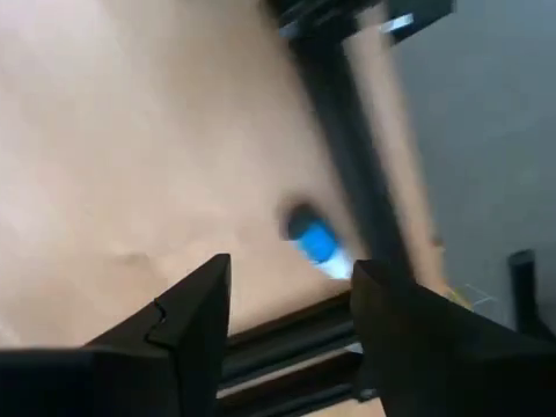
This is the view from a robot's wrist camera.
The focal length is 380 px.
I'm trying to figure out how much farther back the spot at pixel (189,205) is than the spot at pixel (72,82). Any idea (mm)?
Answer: 37
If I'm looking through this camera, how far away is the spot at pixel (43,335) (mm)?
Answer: 207
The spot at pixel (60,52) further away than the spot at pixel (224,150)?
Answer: No
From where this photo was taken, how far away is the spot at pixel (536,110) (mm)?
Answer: 1135
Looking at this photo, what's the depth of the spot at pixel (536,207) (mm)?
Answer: 1337
